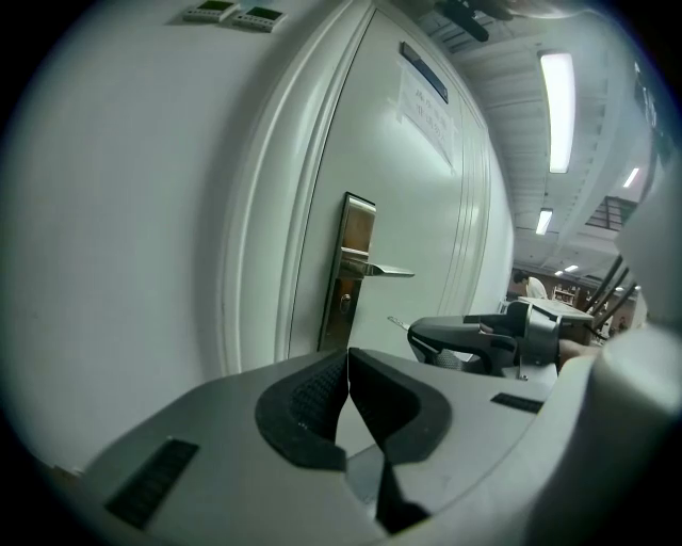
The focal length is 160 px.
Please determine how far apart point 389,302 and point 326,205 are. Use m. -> About 0.272 m
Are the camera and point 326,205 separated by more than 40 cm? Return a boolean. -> False
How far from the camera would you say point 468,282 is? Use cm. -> About 71.6 cm
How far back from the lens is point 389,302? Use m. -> About 0.390 m
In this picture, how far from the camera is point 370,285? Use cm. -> About 34.3 cm
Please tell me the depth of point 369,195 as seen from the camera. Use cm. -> About 29.8 cm
